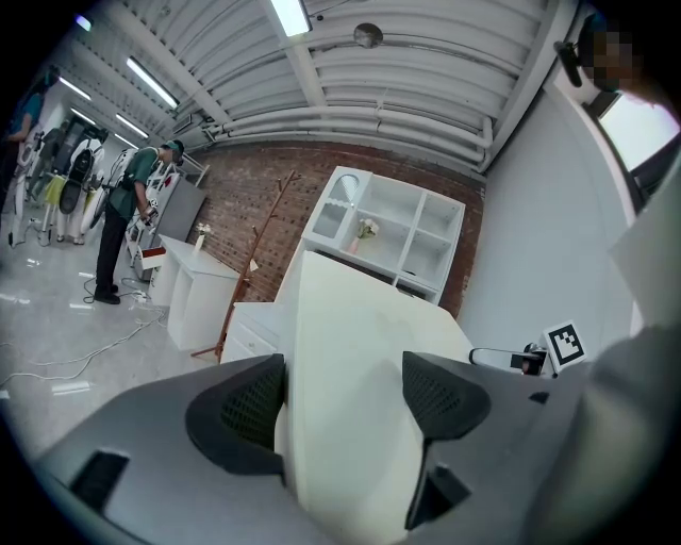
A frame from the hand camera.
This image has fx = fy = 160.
real distance pixel (347, 245) to pixel (321, 186) - 842 mm.
greater camera distance (pixel (267, 172), pixel (369, 417)) - Pixel (267, 172).
closer to viewer pixel (326, 231) vs pixel (321, 186) - Pixel (326, 231).
